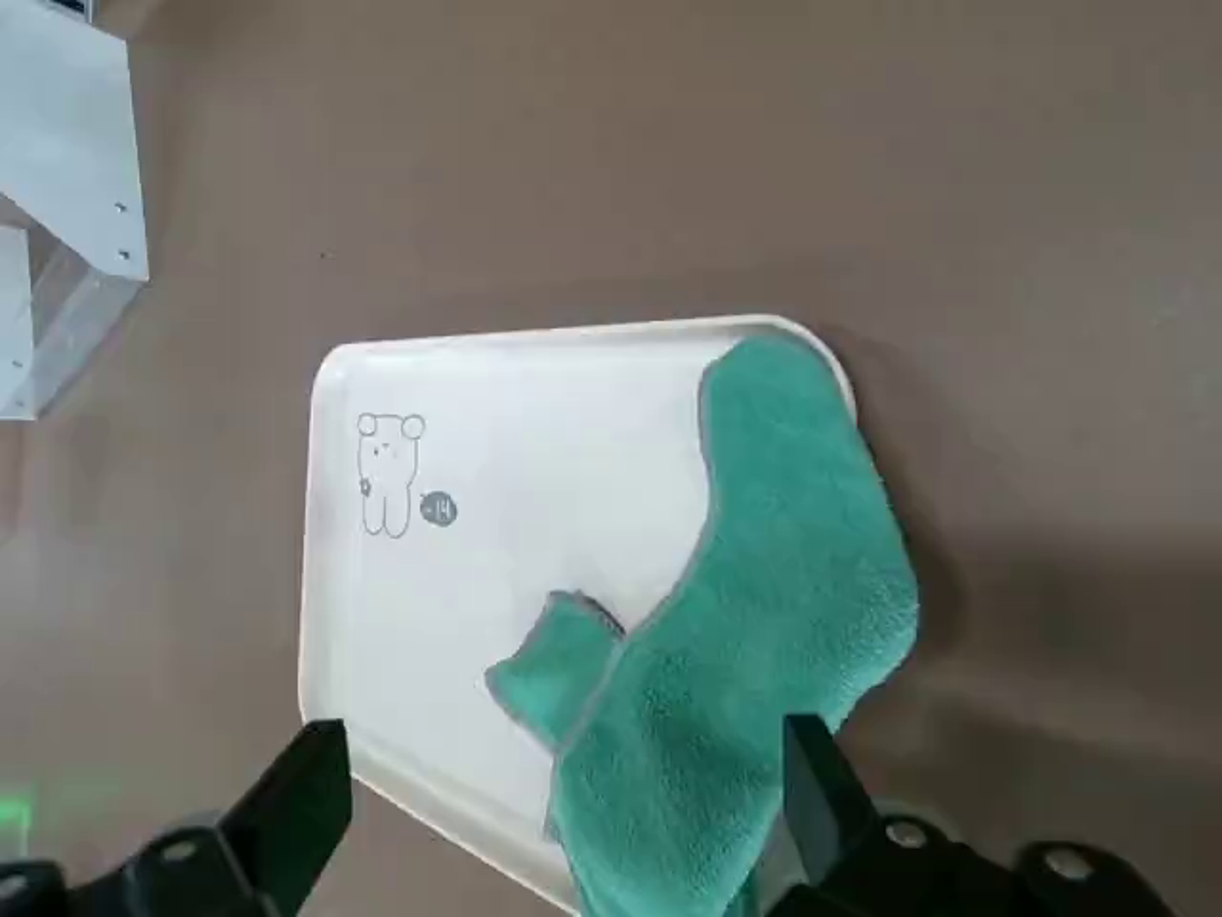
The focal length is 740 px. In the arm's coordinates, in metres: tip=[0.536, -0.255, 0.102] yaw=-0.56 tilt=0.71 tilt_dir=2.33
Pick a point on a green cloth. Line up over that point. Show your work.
Green cloth: at (766, 629)
Spot straight below the gripper: (744, 661)
Gap right in the image ~ 0.006 m
Gap up in the image ~ 0.010 m
Image right, in the arm's axes = (cos(yaw), sin(yaw)) = (cos(-0.56), sin(-0.56)) = (0.847, -0.531)
Image up, in the arm's axes = (-sin(yaw), cos(yaw)) = (0.531, 0.847)
Move = gap right * image right + gap up * image up = 0.006 * (0.847, -0.531) + 0.010 * (0.531, 0.847) = (0.010, 0.005) m
Goal = tip + move = (0.536, -0.255) + (0.010, 0.005) = (0.546, -0.250) m
Distance to move = sqrt(0.010**2 + 0.005**2) = 0.011 m
Lined up already (within 0.02 m)? 0.011 < 0.02, so yes
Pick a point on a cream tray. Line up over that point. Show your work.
Cream tray: at (470, 556)
Spot straight below the gripper: (744, 661)
Gap right in the image ~ -0.158 m
Gap up in the image ~ 0.021 m
Image right, in the arm's axes = (cos(yaw), sin(yaw)) = (cos(-0.56), sin(-0.56)) = (0.847, -0.531)
Image up, in the arm's axes = (-sin(yaw), cos(yaw)) = (0.531, 0.847)
Move = gap right * image right + gap up * image up = -0.158 * (0.847, -0.531) + 0.021 * (0.531, 0.847) = (-0.123, 0.102) m
Goal = tip + move = (0.536, -0.255) + (-0.123, 0.102) = (0.413, -0.153) m
Distance to move = sqrt((-0.123)**2 + 0.102**2) = 0.160 m
Lined up already (within 0.02 m)? 0.160 >= 0.02, so no
